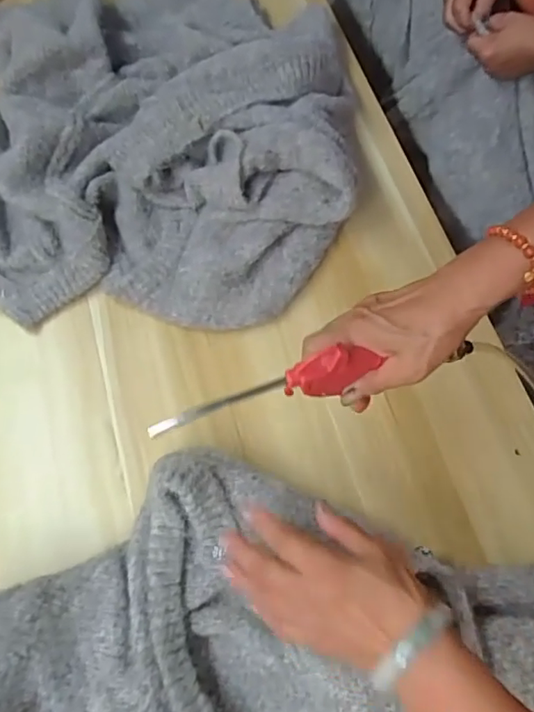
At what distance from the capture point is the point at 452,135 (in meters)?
0.73

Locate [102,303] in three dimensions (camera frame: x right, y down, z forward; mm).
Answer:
(-181, -60, 601)

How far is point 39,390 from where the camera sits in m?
0.57

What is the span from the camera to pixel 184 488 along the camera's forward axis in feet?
1.53

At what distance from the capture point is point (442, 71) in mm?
749

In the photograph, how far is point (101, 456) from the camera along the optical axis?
0.56 m

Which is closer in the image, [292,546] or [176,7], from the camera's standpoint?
[292,546]

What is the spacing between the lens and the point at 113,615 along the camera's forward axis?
468 millimetres

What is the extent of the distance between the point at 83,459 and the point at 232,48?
0.48 metres

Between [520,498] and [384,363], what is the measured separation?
24.1cm

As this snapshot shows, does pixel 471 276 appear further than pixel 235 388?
No

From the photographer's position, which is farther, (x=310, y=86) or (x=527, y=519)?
(x=310, y=86)

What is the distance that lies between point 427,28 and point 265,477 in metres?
0.75

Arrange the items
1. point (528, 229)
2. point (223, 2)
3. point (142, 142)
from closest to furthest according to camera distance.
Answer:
point (528, 229)
point (142, 142)
point (223, 2)

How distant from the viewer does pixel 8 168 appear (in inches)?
23.54

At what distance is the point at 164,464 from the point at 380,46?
81.1 cm

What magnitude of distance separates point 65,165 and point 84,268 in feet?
0.45

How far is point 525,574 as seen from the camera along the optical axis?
0.50m

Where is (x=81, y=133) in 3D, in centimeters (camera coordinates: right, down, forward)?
(-21.6, -25.9, 61.9)

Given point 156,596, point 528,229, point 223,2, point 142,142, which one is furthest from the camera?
point 223,2

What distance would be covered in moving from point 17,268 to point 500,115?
644 millimetres

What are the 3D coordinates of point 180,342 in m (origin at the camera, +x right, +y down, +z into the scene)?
(-0.093, -0.017, 0.592)

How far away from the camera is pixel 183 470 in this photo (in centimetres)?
47.7
